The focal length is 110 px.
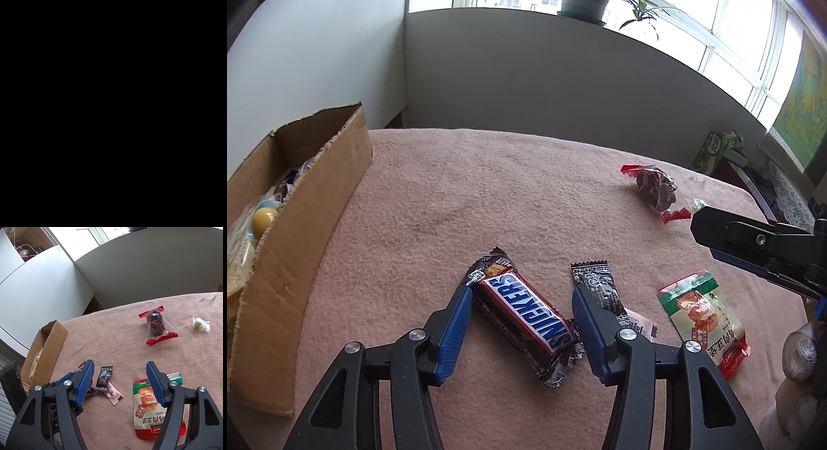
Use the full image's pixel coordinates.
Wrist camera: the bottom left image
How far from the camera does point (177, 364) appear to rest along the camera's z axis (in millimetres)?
137

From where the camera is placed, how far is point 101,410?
0.153m

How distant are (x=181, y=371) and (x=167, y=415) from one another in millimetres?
109

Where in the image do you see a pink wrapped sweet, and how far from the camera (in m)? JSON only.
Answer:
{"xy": [113, 393], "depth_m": 0.160}

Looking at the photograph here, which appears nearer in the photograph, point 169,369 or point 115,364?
point 169,369

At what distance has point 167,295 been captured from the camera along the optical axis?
2.067 ft

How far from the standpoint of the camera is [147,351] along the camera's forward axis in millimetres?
178

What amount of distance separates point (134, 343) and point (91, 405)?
146 mm

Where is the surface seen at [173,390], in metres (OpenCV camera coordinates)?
(0.046, 0.040, 0.063)

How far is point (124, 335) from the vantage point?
225 millimetres

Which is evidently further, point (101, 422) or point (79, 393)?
point (101, 422)

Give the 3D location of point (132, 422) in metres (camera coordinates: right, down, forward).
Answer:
(0.028, 0.127, 0.119)

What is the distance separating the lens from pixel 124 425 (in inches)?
4.76

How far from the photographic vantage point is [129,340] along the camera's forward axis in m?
0.212

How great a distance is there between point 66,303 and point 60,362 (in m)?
0.422

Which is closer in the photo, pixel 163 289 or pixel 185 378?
pixel 185 378

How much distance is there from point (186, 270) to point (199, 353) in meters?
0.618

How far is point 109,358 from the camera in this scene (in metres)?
0.211
